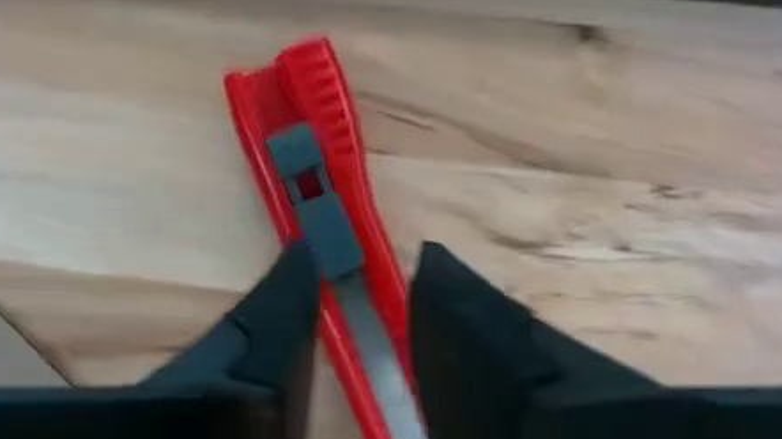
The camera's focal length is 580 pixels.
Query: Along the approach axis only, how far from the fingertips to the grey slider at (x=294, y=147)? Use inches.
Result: 2.3 inches
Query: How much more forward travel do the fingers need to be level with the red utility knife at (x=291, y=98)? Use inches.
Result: 2.7 inches
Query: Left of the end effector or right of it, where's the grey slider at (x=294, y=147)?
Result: left
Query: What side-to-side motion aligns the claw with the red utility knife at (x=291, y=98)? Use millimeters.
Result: left by 17 millimeters
